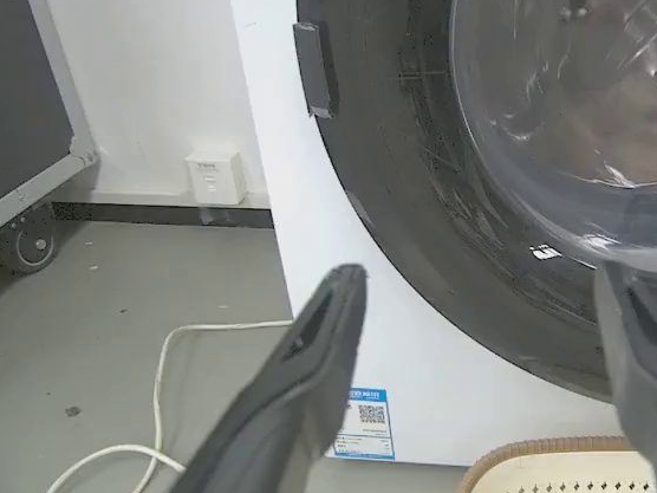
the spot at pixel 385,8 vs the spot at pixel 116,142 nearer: The spot at pixel 385,8.
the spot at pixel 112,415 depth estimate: 85.4 cm.
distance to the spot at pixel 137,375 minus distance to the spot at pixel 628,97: 51.3 cm.
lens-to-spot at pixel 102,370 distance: 93.9 cm.
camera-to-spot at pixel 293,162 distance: 47.7 cm.
